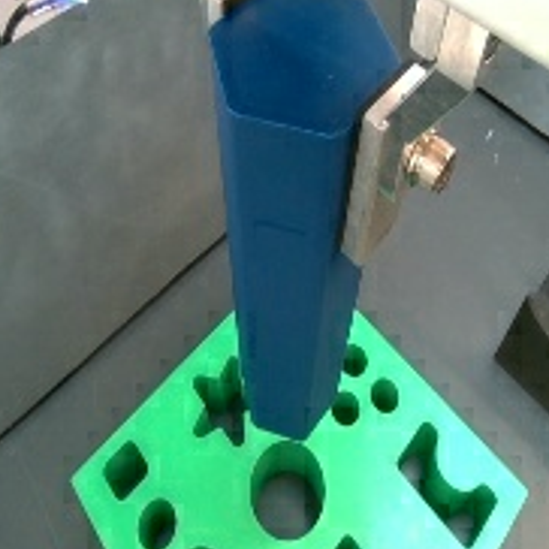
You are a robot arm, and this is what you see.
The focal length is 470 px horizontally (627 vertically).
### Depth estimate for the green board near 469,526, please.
34.8 cm

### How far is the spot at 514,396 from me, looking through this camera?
40.6 cm

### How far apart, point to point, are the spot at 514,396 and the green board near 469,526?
10.5 cm

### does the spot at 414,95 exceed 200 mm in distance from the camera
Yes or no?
No

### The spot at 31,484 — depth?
38.2 cm

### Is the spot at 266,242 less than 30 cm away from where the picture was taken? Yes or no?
Yes

